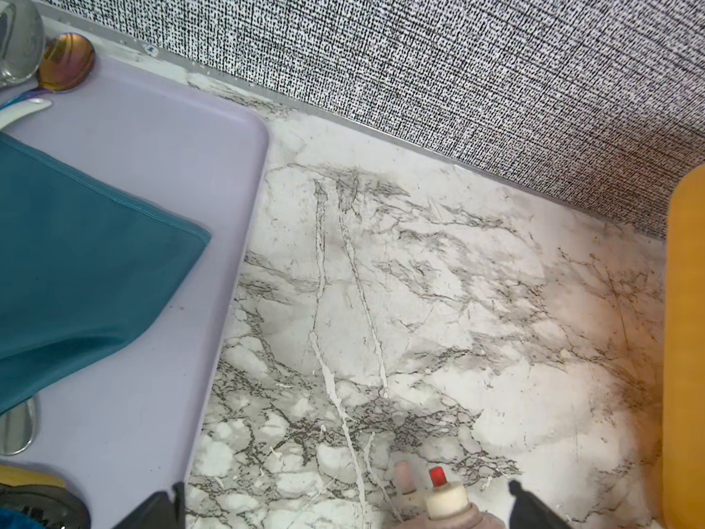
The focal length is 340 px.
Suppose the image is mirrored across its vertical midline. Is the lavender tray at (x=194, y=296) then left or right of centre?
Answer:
right
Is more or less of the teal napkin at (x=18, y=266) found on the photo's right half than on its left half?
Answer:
less
